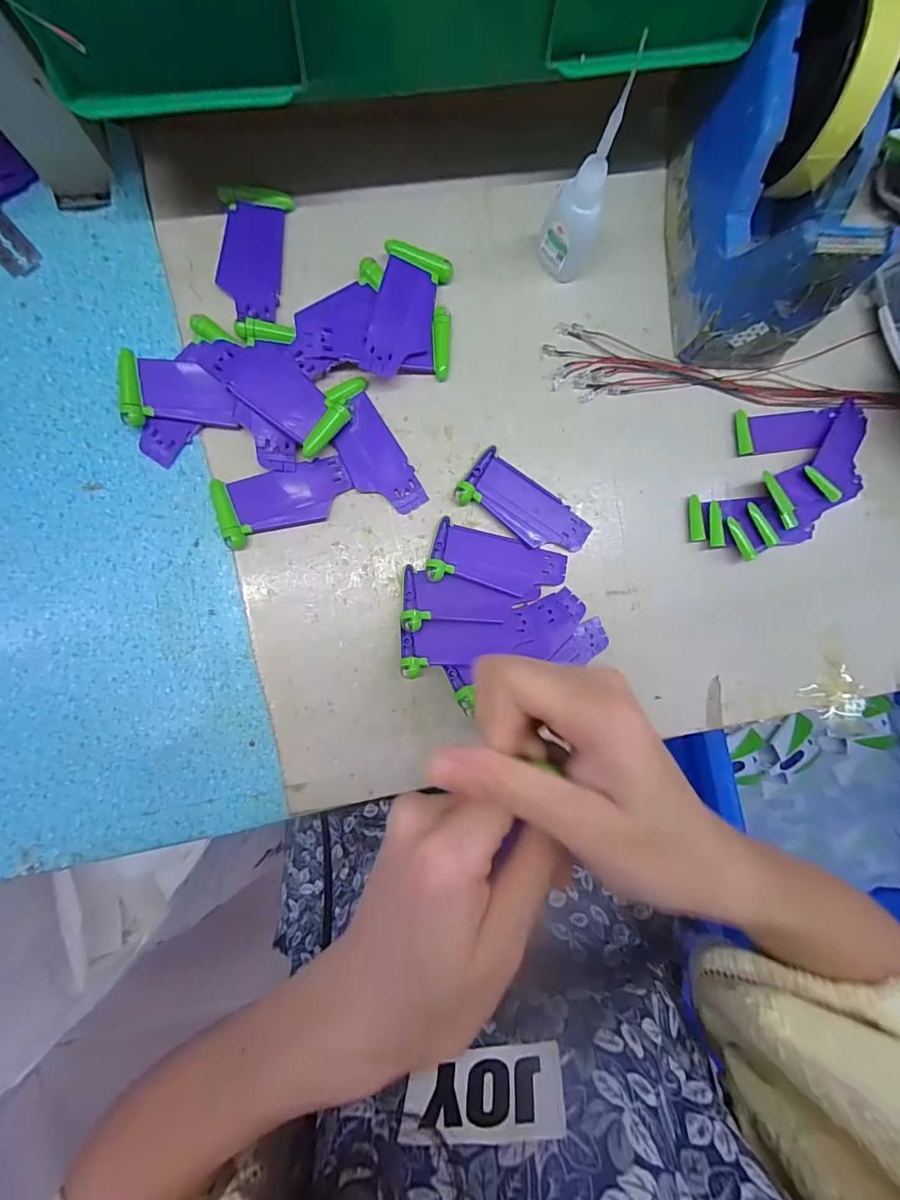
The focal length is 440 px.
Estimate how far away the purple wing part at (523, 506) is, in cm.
29.4
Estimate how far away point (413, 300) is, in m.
0.275
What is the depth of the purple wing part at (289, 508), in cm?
28.1
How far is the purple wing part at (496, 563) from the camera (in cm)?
28.9
